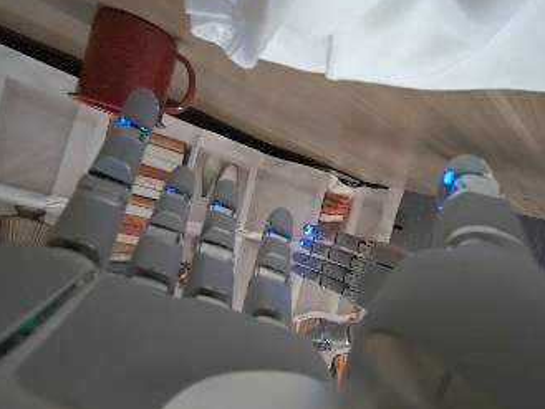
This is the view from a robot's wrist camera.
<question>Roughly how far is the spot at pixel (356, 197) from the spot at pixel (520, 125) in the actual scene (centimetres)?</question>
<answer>about 77.3 centimetres</answer>
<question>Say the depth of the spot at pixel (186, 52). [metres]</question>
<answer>about 0.395 metres</answer>
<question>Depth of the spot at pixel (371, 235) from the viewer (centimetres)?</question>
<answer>about 114.0 centimetres</answer>
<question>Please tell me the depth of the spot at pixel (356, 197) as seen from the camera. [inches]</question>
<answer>about 42.7 inches</answer>
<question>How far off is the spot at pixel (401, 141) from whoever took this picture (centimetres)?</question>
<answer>about 48.2 centimetres</answer>
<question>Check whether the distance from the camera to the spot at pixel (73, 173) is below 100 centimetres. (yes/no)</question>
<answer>yes</answer>
